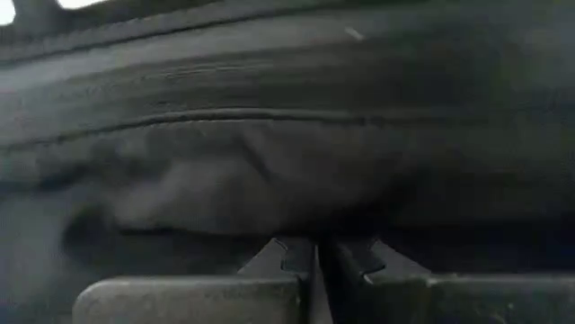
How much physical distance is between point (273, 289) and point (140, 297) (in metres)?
0.016

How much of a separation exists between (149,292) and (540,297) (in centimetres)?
4.8

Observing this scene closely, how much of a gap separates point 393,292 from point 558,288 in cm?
2.0

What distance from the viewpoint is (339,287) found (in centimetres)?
7.4

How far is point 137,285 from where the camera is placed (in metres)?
0.035

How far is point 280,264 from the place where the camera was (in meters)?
0.061

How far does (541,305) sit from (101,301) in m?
0.054

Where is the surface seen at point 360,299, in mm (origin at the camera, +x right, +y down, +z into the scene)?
(14, 27, 59)

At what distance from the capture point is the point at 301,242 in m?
0.072

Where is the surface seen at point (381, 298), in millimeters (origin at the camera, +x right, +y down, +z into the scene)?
(16, 23, 49)

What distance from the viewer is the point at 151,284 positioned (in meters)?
0.035

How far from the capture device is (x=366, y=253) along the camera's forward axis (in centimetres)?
6.7

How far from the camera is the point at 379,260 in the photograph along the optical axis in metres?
0.063

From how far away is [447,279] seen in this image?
3.5 centimetres

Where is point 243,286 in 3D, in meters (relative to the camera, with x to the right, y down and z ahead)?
(-0.006, 0.015, 0.035)

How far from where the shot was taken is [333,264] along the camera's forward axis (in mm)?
78
